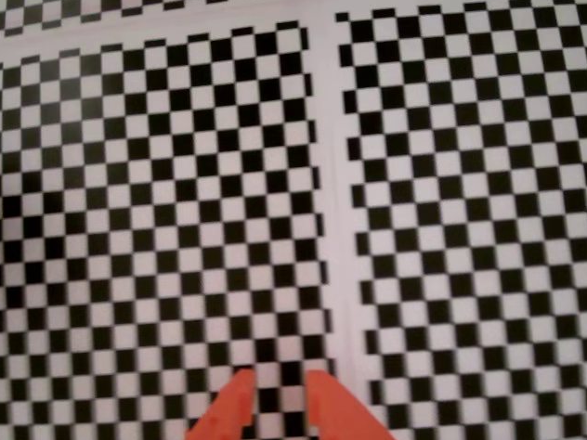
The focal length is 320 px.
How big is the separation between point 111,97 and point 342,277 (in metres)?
0.085

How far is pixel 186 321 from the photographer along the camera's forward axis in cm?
9.3

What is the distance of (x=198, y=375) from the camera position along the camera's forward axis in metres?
0.092

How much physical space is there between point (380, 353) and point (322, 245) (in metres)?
0.034

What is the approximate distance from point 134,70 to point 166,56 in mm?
10

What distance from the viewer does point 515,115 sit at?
0.303ft

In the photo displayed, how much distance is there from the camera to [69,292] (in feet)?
0.308

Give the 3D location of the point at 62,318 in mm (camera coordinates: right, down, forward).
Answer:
(-67, 29, 93)

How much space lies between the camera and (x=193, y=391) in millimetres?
92

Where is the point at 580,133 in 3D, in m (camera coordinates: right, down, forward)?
(0.082, -0.025, 0.091)

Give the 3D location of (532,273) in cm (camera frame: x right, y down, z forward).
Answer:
(6.7, 1.5, 9.0)

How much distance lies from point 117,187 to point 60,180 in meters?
0.017

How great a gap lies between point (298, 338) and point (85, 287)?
6.3 cm

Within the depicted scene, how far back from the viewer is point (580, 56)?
3.64 inches

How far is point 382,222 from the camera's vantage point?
0.302ft

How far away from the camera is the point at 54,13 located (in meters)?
0.097

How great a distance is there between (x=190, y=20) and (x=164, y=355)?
98mm

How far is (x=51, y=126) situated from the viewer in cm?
9.5
